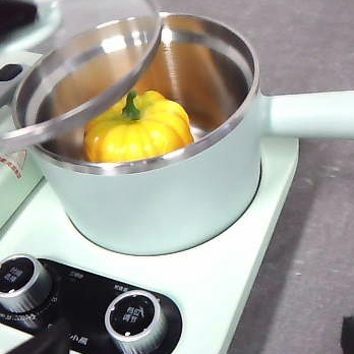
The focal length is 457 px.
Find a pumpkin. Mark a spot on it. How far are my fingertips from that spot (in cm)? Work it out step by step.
Where the fingertips would meet: pixel (206, 334), depth ~ 12.3 cm
Pumpkin: pixel (136, 127), depth ~ 30.9 cm
Ahead = object depth - fingertip depth = 30.9 - 12.3 = 18.6 cm
Right of the fingertips ~ -4.6 cm
Down from the fingertips ~ -9.5 cm
Straight-line distance = sqrt(ahead**2 + right**2 + down**2) = sqrt(18.6**2 + (-4.6)**2 + (-9.5)**2) = 21.4 cm
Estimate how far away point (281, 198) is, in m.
0.33
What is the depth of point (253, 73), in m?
0.27
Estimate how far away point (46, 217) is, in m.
0.34
